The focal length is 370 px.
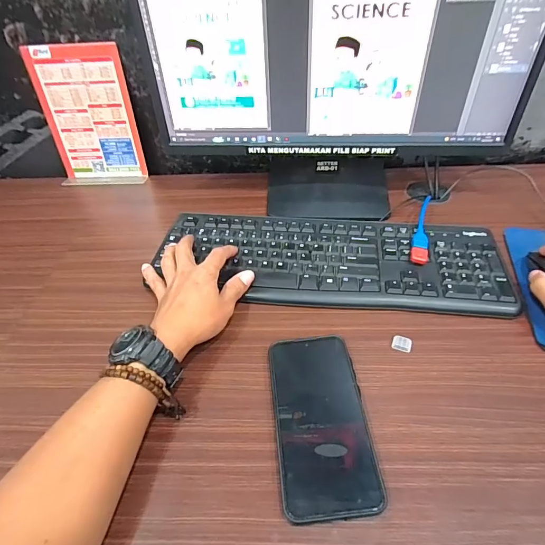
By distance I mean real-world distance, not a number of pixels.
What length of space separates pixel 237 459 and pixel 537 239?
465mm

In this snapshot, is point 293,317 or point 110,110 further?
point 110,110

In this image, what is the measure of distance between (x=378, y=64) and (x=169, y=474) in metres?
0.51

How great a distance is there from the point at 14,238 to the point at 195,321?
37.5cm

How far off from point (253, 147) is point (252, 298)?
0.25 m

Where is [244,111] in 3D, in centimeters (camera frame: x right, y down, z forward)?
(-3.9, -22.7, 52.4)

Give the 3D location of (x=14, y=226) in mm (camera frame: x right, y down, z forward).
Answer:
(-399, -71, 576)

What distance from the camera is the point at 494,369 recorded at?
0.37 m

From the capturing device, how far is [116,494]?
282mm

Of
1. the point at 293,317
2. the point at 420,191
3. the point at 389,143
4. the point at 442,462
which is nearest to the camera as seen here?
the point at 442,462

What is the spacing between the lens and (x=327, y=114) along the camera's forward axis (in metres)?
0.52

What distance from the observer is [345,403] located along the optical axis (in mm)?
331

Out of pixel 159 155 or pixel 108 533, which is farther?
pixel 159 155

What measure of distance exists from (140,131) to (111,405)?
517mm

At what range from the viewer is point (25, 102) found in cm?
63.3

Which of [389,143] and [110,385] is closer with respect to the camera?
[110,385]

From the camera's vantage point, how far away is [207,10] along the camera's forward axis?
45.0 cm

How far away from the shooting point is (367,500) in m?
0.28

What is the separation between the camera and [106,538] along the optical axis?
0.914 ft

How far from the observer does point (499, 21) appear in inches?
16.88

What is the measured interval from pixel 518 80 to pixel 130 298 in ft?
1.85

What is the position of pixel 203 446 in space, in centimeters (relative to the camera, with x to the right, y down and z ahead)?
(-6.1, 15.4, 32.8)

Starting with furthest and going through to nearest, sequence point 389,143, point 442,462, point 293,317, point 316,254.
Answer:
1. point 389,143
2. point 316,254
3. point 293,317
4. point 442,462
